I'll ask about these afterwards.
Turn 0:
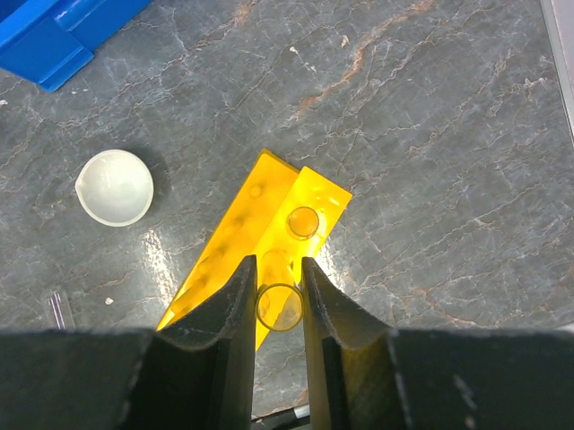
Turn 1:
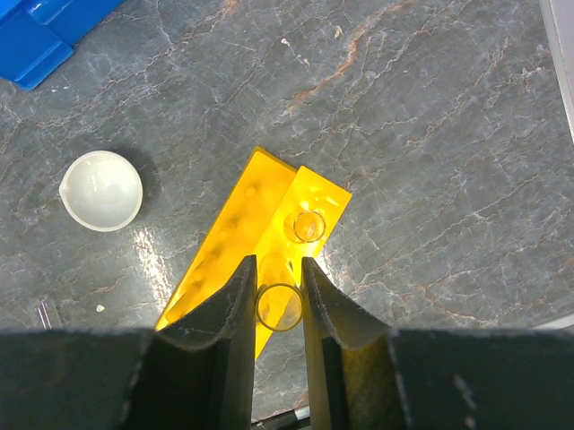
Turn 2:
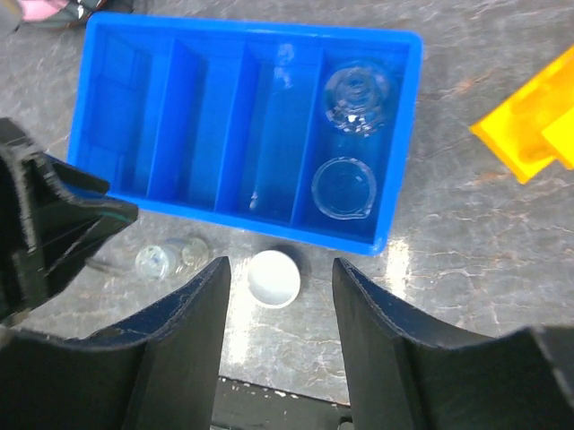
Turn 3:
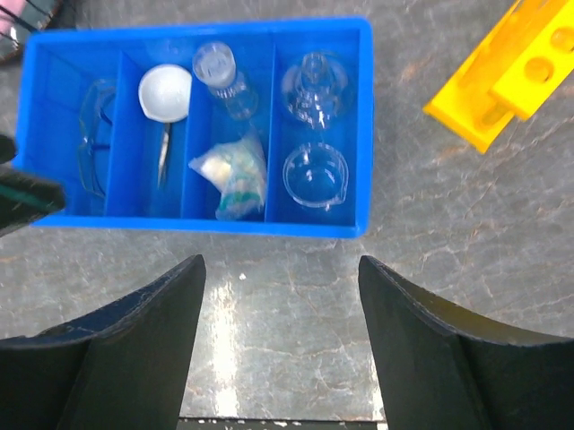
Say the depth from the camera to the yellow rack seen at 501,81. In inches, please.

11.0 in.

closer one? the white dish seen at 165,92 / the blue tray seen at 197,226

The blue tray.

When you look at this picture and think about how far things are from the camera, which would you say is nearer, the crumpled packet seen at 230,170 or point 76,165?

The crumpled packet seen at 230,170.

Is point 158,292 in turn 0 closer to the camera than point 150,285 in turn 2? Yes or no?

Yes.

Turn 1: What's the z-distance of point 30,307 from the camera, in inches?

12.1 in.

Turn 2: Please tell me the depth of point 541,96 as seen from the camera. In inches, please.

13.1 in.

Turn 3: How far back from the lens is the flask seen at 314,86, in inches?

12.7 in.

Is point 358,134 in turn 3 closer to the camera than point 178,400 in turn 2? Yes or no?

No.

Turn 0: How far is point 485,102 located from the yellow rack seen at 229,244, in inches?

10.7 in.

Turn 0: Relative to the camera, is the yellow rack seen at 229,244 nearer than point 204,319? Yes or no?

No.

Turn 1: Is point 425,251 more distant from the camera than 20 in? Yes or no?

No.

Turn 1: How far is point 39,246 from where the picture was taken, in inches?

12.0 in.

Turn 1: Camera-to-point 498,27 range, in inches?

12.4 in.

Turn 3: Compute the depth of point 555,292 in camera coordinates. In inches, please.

13.5 in.

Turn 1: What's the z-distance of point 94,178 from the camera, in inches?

11.4 in.

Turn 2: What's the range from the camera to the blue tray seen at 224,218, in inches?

13.3 in.

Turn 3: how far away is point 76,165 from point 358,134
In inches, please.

12.8 in.

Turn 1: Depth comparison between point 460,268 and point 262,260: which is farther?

Point 460,268.

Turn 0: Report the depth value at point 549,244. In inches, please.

13.1 in.

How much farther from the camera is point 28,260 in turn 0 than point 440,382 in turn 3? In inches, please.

9.7 in.

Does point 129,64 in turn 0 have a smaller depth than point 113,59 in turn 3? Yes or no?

Yes.

